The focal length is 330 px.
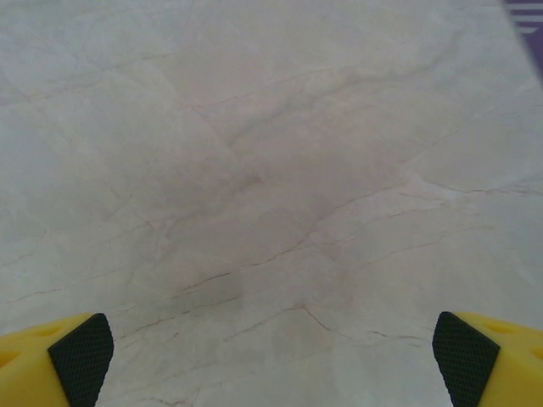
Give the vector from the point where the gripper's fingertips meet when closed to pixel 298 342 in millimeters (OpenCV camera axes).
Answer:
(13, 28, 59)

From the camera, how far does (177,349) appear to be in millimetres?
143

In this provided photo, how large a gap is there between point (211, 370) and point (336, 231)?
8.7 centimetres

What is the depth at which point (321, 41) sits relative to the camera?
0.20 m

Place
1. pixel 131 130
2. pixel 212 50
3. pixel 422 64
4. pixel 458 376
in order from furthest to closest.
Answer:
pixel 422 64 > pixel 212 50 > pixel 131 130 > pixel 458 376

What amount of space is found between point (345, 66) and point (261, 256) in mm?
124

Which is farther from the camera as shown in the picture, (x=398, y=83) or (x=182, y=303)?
(x=398, y=83)

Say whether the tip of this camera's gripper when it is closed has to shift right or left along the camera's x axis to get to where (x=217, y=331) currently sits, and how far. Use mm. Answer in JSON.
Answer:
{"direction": "left", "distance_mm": 24}

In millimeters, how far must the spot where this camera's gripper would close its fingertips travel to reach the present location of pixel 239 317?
62

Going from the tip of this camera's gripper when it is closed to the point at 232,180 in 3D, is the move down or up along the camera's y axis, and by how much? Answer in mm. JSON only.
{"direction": "up", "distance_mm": 47}

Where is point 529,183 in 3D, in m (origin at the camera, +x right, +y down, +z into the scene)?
(0.157, -0.013, 0.198)

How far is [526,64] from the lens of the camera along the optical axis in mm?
224

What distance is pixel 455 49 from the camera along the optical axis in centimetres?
21.7

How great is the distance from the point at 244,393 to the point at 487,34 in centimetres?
26.7

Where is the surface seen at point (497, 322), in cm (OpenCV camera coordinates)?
(5.6, 2.8, 8.0)

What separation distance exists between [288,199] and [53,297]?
0.374 ft

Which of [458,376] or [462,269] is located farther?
[462,269]

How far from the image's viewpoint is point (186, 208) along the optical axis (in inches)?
6.28

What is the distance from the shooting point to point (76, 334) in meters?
0.08

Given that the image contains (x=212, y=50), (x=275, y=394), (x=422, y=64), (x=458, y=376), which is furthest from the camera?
(x=422, y=64)

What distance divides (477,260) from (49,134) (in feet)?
0.75

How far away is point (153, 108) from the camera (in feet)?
0.56

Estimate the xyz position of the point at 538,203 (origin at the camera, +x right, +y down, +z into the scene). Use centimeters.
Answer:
(16.0, -0.1, 19.5)

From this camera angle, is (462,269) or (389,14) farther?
(389,14)

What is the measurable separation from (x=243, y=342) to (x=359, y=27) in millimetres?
195

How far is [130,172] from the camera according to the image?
159 millimetres

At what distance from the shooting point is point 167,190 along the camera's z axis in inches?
6.31
